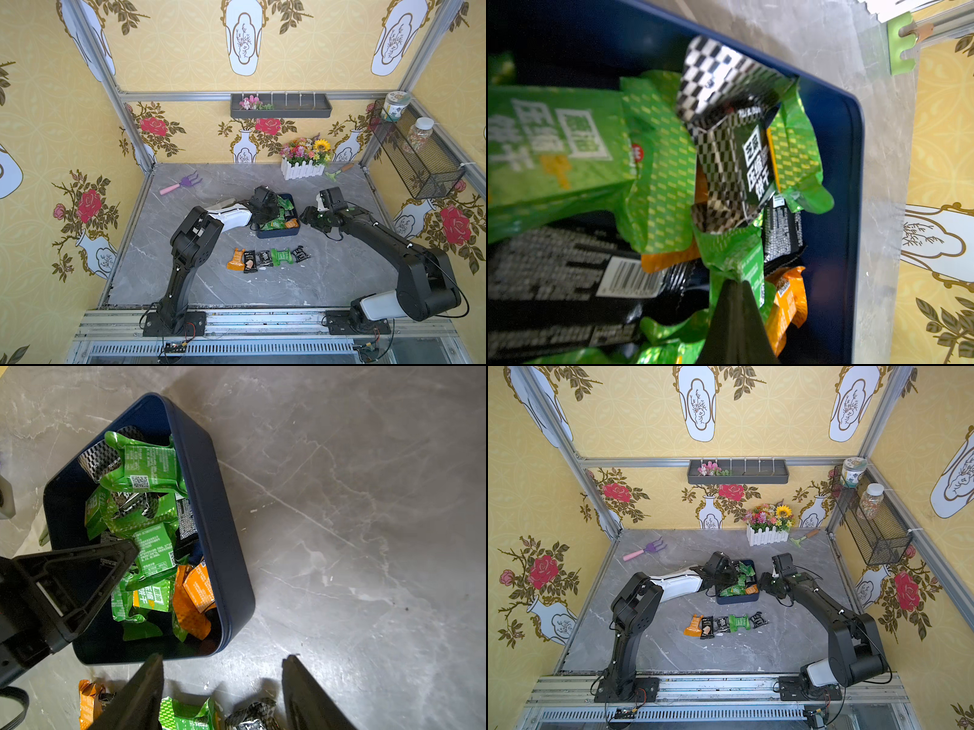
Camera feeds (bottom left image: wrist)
### Tell me the gap between the fingertips and the QR code near (140,481). [cm]
14.8 centimetres

